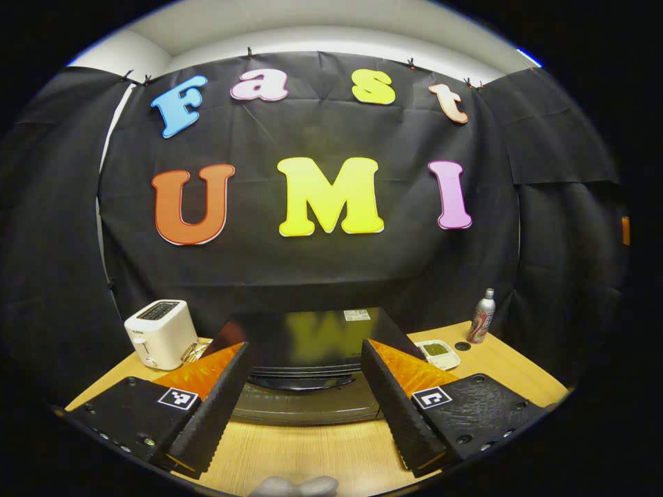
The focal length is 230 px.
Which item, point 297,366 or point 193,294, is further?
point 193,294

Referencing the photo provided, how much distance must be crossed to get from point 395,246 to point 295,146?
0.484 meters

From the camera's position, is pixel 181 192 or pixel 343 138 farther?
pixel 343 138

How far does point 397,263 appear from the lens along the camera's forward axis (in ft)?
2.247

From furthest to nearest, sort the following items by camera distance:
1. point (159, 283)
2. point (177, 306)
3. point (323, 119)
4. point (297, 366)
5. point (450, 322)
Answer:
point (450, 322) > point (323, 119) > point (159, 283) > point (177, 306) > point (297, 366)

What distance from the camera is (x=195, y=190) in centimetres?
57.7

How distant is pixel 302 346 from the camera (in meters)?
0.280

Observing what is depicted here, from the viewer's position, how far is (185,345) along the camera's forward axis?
16.91 inches

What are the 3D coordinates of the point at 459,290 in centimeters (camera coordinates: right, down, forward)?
(49.4, 17.5, 72.9)

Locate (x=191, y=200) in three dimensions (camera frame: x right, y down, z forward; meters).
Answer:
(-0.433, -0.176, 0.576)

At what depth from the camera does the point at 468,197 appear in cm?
70.6

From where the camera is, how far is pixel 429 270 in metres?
0.704

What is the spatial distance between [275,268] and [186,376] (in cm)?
55.8

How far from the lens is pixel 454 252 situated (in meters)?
0.716

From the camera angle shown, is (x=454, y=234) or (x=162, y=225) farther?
(x=454, y=234)

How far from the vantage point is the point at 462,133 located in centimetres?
68.4

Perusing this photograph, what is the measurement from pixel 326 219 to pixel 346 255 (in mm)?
134

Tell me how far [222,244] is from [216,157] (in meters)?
0.327

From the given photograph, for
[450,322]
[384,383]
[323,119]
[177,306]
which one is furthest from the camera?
[450,322]

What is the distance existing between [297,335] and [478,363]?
0.450m

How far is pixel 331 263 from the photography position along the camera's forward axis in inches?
25.72

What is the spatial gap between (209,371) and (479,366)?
56.1cm

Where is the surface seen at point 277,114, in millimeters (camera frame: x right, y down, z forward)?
(-173, -533, 617)
